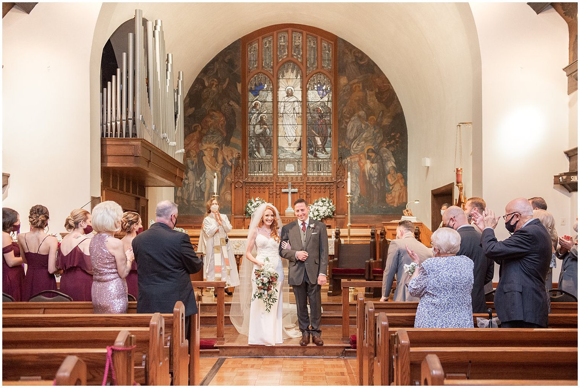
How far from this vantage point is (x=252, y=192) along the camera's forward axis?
1478 cm

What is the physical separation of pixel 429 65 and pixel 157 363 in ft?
33.0

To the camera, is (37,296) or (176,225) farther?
(176,225)

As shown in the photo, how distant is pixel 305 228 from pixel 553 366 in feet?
12.1

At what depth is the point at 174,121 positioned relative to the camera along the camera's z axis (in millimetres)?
10914

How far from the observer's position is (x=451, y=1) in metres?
8.52

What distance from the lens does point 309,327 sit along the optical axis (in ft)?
21.6

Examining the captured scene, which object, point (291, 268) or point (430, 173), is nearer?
point (291, 268)

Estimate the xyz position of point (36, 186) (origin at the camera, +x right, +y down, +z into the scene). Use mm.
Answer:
(-3290, -101, 7309)

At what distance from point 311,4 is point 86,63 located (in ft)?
24.1

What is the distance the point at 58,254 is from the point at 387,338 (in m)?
3.21

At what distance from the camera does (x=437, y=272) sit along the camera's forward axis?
354 centimetres

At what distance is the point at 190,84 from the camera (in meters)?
14.8

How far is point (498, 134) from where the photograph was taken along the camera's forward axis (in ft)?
26.6

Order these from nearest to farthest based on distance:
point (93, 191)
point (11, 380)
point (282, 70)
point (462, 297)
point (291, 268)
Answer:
point (11, 380)
point (462, 297)
point (291, 268)
point (93, 191)
point (282, 70)

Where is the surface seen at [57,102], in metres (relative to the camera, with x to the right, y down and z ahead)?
(-3.07, -1.21, 7.44)

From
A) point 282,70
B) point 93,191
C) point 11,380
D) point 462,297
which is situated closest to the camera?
point 11,380

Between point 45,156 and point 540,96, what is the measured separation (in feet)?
22.6

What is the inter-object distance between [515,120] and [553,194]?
118 cm

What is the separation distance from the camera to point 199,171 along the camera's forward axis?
15.0m

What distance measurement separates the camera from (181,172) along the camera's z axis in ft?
37.4

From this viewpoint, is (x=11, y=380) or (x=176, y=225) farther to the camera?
(x=176, y=225)

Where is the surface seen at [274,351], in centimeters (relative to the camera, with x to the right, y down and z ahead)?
(-17, 174, 621)
